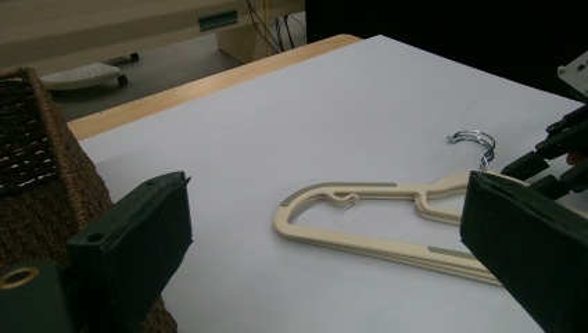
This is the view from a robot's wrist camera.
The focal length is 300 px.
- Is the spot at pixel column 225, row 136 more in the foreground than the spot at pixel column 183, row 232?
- No
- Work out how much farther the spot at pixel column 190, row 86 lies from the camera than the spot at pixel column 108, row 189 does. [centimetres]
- 20.4 cm
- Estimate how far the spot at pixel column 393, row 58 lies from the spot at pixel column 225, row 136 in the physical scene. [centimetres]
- 37.1 cm
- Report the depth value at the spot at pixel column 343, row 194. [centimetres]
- 31.7 cm
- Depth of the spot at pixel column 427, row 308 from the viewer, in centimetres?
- 23.1 cm
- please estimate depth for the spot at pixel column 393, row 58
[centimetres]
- 57.3 cm
